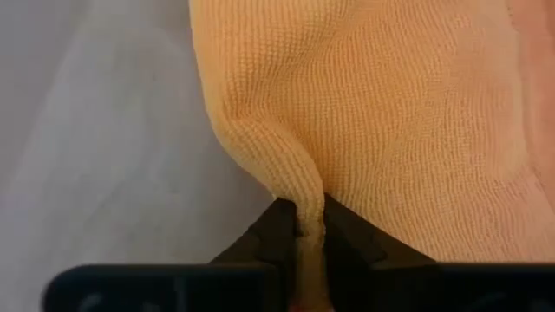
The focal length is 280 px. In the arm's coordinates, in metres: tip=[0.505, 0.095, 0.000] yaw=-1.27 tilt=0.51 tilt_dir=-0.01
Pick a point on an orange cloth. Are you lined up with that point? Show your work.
Orange cloth: pixel (381, 113)
Going straight down, the gripper lands at: (305, 207)
Offset right in the image ≈ 0.031 m
Offset up in the image ≈ 0.037 m
Image right, in the arm's axes = (cos(yaw), sin(yaw)) = (cos(-1.27), sin(-1.27)) = (0.296, -0.955)
Image up, in the arm's axes = (-sin(yaw), cos(yaw)) = (0.955, 0.296)
Move = offset right · image right + offset up · image up = 0.031 · (0.296, -0.955) + 0.037 · (0.955, 0.296) = (0.045, -0.019) m
New position = tip + move = (0.505, 0.095) + (0.045, -0.019) = (0.550, 0.076) m
Length of the move = √(0.045² + (-0.019)²) = 0.049 m
Lined up (within 0.02 m)? 0.049 ≥ 0.02, so no
